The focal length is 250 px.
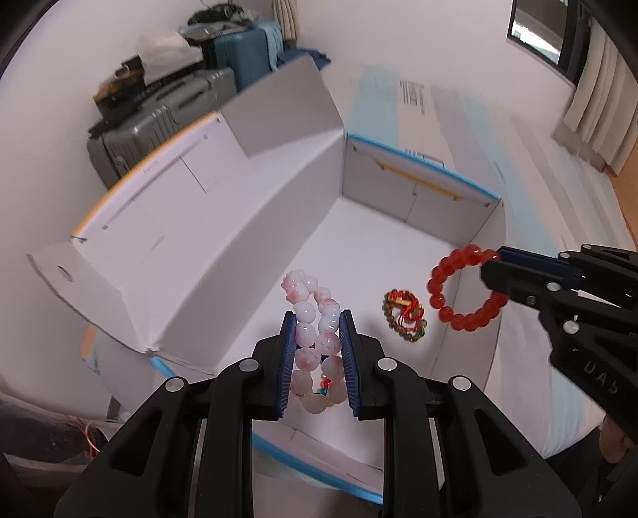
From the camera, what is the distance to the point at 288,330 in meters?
0.10

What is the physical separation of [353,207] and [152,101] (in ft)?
1.84

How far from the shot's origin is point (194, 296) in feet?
0.58

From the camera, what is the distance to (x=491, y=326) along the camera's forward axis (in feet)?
0.55

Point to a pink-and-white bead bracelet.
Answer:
(315, 339)

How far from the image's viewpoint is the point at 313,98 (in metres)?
0.28

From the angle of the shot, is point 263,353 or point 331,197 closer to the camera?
point 263,353

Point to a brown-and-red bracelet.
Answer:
(405, 317)

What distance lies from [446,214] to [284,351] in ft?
1.02

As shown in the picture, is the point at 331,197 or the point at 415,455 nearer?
the point at 415,455

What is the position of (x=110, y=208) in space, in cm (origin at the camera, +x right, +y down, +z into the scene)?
(-30.6, -7.9, 26.1)

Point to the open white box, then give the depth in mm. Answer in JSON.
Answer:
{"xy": [239, 247], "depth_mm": 210}

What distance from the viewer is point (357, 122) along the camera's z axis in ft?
1.90

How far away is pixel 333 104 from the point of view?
273 mm

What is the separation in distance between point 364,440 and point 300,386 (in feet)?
0.58

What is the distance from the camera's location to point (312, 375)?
113mm

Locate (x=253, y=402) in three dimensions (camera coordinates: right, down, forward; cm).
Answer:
(-1.9, 4.3, 6.5)

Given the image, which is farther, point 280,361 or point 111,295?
point 111,295

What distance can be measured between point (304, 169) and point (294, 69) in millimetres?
157

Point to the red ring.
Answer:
[467, 293]

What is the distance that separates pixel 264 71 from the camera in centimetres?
71.0
